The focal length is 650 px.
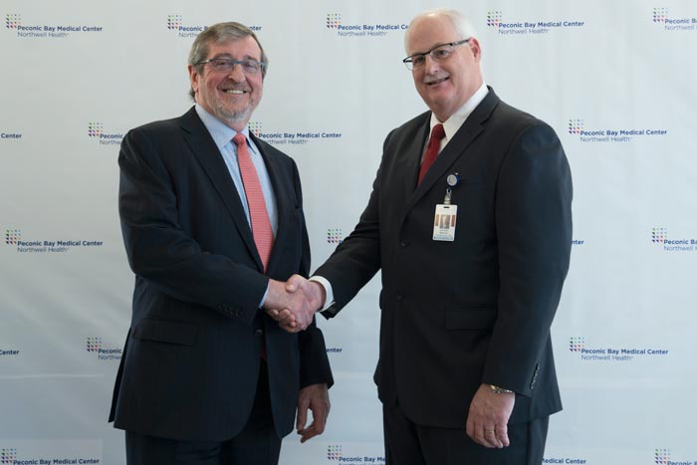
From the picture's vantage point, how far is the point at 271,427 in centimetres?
212

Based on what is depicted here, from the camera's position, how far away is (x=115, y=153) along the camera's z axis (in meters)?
3.01

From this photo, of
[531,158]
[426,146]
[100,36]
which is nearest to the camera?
[531,158]

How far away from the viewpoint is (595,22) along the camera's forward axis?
295 cm

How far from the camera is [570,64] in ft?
9.70

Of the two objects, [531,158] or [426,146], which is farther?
[426,146]

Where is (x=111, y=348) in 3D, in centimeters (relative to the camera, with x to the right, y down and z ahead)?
(-111, 55, 302)

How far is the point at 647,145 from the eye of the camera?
295 centimetres

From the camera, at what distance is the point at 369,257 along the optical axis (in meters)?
2.25

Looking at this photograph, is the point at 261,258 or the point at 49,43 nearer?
the point at 261,258

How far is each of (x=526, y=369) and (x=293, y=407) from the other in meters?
0.82

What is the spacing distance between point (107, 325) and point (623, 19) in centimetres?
276

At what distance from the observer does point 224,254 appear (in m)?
1.98

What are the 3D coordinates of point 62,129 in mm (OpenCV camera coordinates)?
(-1330, -476, 3000)

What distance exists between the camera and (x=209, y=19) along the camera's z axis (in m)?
3.00

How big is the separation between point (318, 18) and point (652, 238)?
1.84 meters

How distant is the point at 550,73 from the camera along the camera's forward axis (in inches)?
116

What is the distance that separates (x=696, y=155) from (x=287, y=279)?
2.01 m

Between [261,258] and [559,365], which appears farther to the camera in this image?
[559,365]

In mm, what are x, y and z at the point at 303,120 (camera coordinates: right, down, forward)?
(-211, -519, 3004)

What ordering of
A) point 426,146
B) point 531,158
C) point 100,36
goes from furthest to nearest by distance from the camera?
point 100,36 → point 426,146 → point 531,158

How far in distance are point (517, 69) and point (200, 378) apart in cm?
200

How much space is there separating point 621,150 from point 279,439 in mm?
1989
